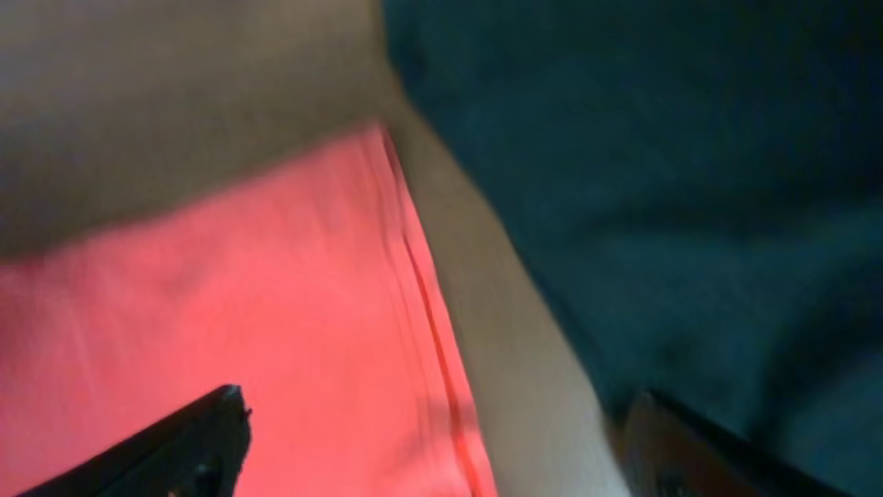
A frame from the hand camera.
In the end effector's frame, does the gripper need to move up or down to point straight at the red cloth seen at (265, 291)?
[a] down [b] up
a
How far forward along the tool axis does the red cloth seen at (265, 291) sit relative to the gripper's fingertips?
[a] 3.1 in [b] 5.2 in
b
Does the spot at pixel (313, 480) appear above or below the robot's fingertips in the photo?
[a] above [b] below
b
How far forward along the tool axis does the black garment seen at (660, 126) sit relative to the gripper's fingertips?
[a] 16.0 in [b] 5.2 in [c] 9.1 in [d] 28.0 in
b
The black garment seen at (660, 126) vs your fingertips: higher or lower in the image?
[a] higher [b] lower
a
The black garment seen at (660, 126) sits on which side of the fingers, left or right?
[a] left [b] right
b
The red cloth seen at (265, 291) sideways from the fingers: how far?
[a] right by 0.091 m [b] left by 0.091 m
b
